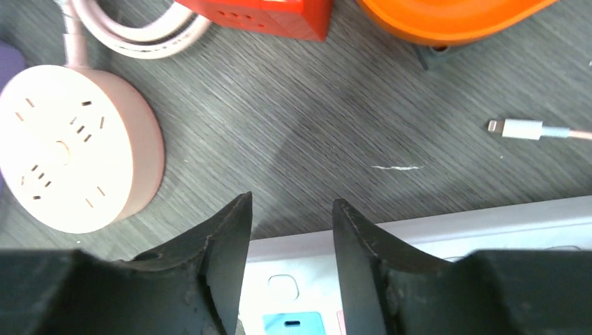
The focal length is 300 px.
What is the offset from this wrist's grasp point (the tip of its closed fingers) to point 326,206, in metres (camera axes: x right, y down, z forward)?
(0.020, 0.006, 0.027)

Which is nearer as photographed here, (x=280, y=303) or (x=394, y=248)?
(x=394, y=248)

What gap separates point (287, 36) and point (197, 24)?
49 mm

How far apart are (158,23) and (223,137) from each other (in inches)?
2.81

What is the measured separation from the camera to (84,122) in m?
0.17

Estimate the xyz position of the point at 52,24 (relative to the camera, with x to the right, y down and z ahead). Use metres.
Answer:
(-0.159, -0.093, 0.194)

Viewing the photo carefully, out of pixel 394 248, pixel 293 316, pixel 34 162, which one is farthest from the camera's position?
pixel 34 162

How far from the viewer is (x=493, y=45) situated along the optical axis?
0.14 m

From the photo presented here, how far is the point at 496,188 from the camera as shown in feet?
0.50

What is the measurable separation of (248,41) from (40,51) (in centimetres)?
14.9

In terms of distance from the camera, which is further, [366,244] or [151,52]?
[151,52]

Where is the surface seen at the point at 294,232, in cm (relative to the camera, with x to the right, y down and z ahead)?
(-0.2, 3.9, 18.4)

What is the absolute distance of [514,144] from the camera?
148mm

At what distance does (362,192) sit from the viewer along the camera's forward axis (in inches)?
6.68

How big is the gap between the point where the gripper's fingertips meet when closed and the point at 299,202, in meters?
0.03

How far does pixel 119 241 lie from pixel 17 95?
0.362 ft

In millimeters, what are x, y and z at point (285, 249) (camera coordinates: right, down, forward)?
(-6, 43, 160)

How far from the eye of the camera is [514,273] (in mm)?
32

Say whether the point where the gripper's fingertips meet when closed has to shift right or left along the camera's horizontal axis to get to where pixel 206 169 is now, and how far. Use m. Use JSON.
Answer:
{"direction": "left", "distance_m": 0.054}

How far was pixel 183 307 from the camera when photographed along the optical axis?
2.46 inches

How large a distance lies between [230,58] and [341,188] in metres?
0.10

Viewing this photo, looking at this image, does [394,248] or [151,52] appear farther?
[151,52]

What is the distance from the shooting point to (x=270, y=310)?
162 mm

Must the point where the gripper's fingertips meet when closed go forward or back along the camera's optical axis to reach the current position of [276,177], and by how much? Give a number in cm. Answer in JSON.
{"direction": "forward", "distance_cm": 3.0}

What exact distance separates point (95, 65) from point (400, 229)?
0.691 feet

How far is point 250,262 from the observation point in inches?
6.29

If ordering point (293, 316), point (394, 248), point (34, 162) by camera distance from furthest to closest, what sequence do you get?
point (34, 162) > point (293, 316) > point (394, 248)
